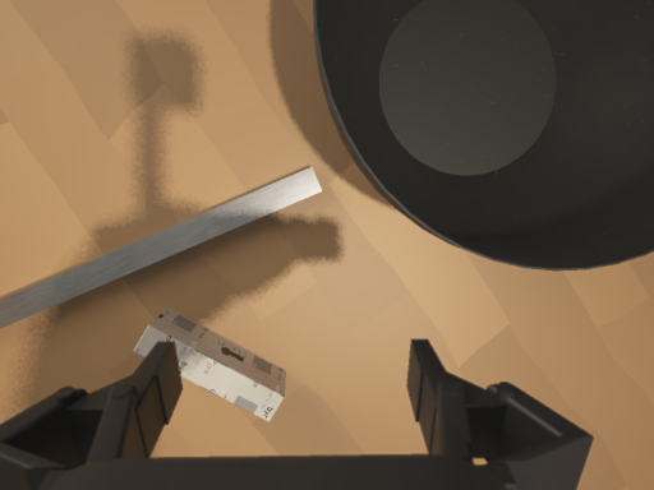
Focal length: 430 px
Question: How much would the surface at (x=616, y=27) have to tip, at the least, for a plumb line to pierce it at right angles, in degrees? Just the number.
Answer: 55

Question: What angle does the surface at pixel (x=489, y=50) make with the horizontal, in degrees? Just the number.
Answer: 0

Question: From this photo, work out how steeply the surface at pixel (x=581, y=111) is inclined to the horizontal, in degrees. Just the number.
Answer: 50

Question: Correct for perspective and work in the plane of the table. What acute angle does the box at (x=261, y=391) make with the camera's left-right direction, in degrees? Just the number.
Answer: 31

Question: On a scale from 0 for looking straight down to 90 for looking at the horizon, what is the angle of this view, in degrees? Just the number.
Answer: 7

